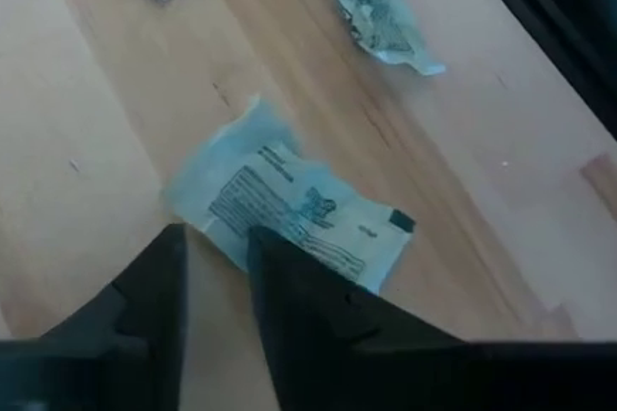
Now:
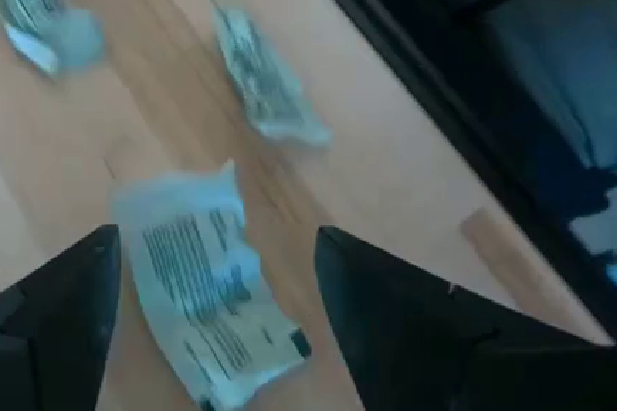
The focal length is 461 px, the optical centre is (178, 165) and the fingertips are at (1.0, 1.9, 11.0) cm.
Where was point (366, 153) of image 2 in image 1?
[479, 88]
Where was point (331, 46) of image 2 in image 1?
out of view
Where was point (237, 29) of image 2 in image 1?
out of view
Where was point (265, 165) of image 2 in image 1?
[372, 95]
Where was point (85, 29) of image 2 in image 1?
out of view
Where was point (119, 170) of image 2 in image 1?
[230, 95]
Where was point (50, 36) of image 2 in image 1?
out of view
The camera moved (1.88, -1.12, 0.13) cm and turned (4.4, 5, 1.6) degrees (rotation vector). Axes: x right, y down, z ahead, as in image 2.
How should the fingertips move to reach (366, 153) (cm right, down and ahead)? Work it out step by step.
In image 1: (479, 88)
Lens distortion: small
With the camera's turn undone = (479, 88) rotated by (-4.4, -5, -1.6) degrees = (420, 120)
Disparity in x = 420 - 366 = 54 px
Pixels from centre = 420 - 178 = 242 px
Depth = (focal length * move right - pixels from centre * move ahead) / disparity = (461 * 1.88 - 242 * 0.13) / 54 = (866.68 - 31.46) / 54 = 835.22 / 54 = 15.5 cm
Right of the camera = (x - centre x) * depth / focal length = (366 - 178) * 15.5 / 461 = 6.3 cm
Down from the camera = (y - centre y) * depth / focal length = (153 - 165) * 15.5 / 461 = -0.4 cm
Offset = (right, down, depth) - fingertips = (6.3, -0.4, 15.5) - (1.0, 1.9, 11.0) = (5.3, -2.3, 4.5) cm
Would the fingertips close on that exact spot? no
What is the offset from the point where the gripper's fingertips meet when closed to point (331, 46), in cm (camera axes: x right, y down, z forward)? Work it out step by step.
In image 1: out of view, so can't triangulate
Depth by eye ~ 16.8 cm
Right of the camera = (x - centre x) * depth / focal length = (331 - 178) * 16.8 / 461 = 5.6 cm
Down from the camera = (y - centre y) * depth / focal length = (46 - 165) * 16.8 / 461 = -4.3 cm
Offset = (right, down, depth) - fingertips = (5.6, -4.3, 16.8) - (1.0, 1.9, 11.0) = (4.6, -6.2, 5.8) cm
Would the fingertips close on that exact spot? no
